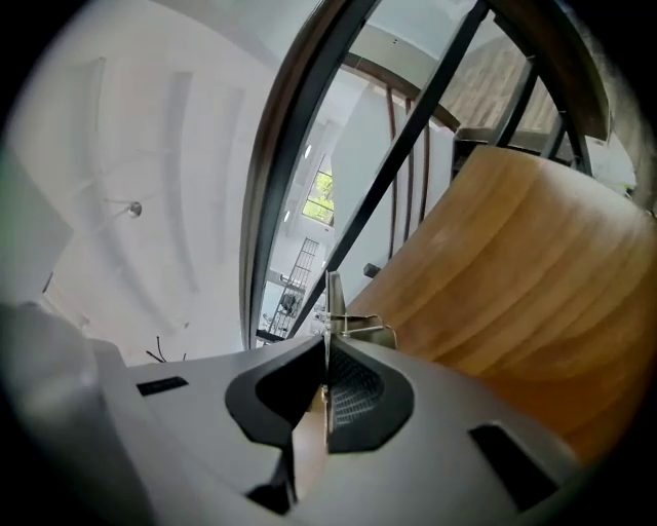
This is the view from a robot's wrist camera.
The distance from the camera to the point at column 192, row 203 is 272.6 cm.
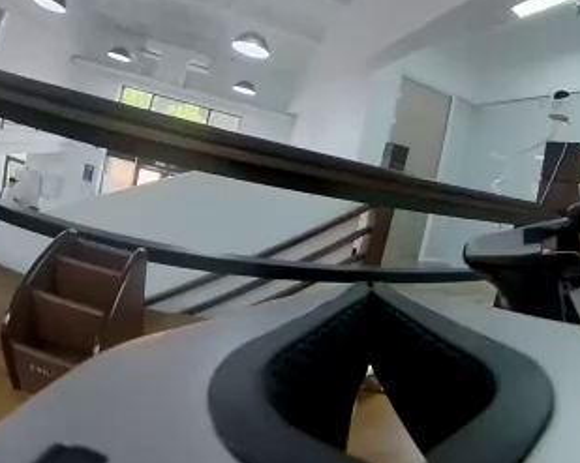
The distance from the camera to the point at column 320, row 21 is 401.4 cm.
